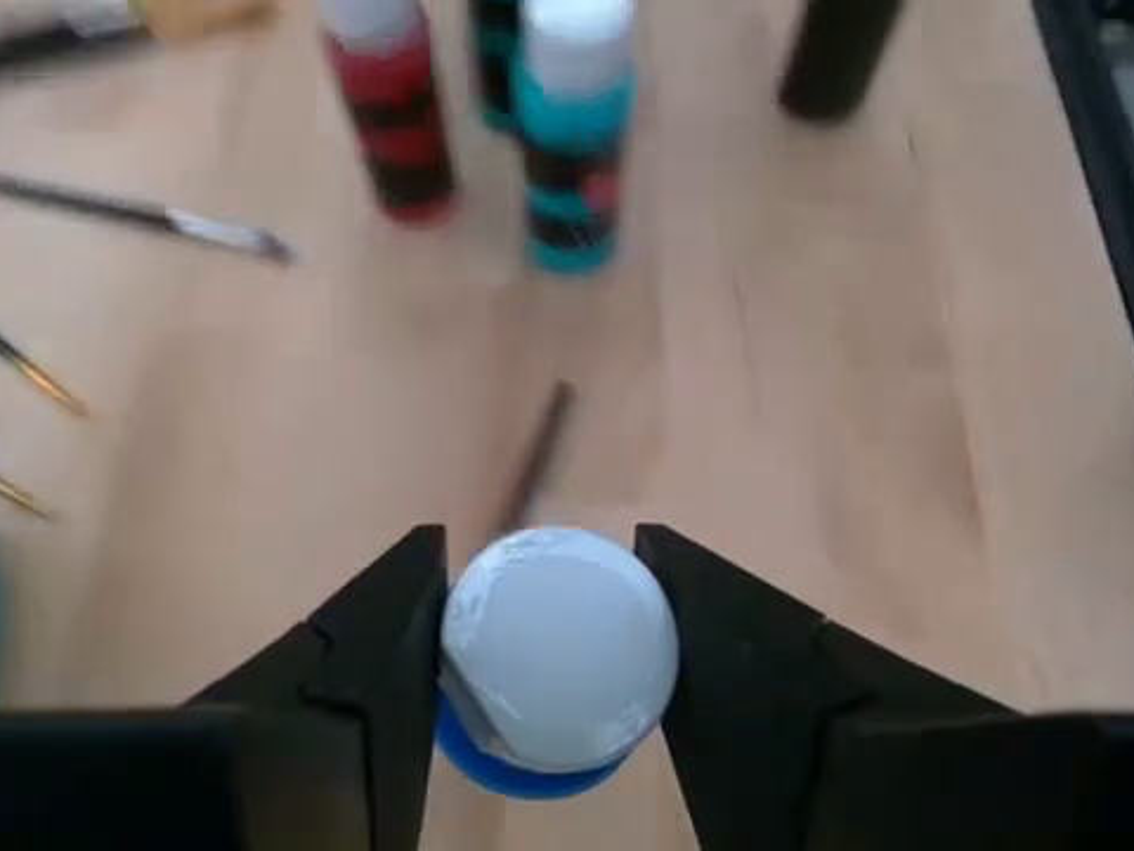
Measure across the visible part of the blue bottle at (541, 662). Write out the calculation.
Actual size ≈ 2.7 cm
Edge pixels: (441, 657), (679, 671)
Size in pixels = √((679 - 441)² + (671 - 657)²) = 238 px
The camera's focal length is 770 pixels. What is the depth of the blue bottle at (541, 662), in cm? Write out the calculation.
Depth = focal length · actual size / size in pixels = 770 · 2.7 / 238 = 8.7 cm
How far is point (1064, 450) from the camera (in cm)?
23.3
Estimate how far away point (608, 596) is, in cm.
8.8
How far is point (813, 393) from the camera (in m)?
0.249
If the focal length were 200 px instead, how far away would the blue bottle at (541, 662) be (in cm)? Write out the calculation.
Depth = focal length · actual size / size in pixels = 200 · 2.7 / 238 = 2.3 cm
